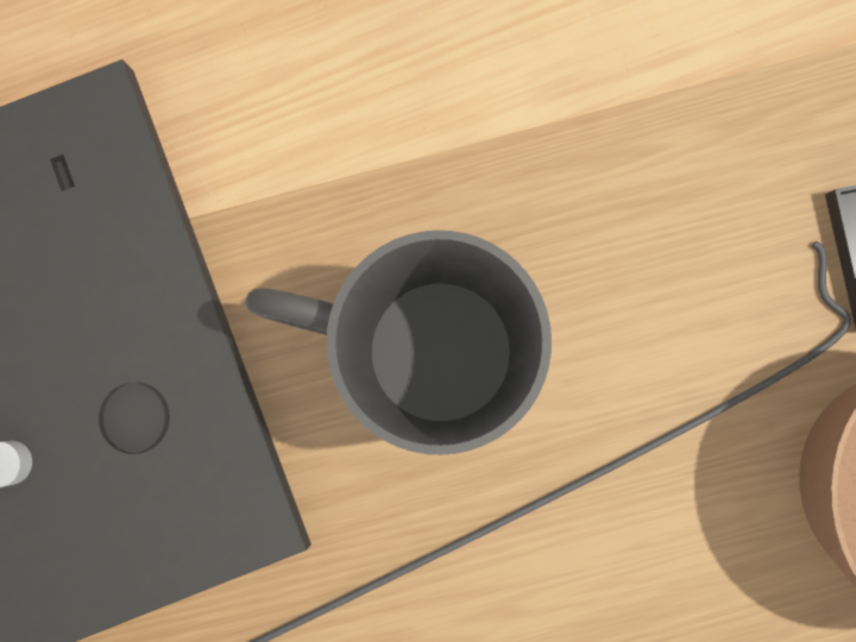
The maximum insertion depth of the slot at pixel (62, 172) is 0.2 inches.
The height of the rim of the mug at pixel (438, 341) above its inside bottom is 2.8 inches.
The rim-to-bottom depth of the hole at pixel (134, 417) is 0.2 inches.
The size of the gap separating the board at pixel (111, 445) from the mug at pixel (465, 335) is 1.0 inches.
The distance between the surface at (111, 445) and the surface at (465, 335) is 5.9 inches.
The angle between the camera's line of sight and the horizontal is 85°.
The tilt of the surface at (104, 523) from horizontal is 0°.
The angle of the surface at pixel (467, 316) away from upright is 90°.
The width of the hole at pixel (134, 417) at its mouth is 1.1 inches.
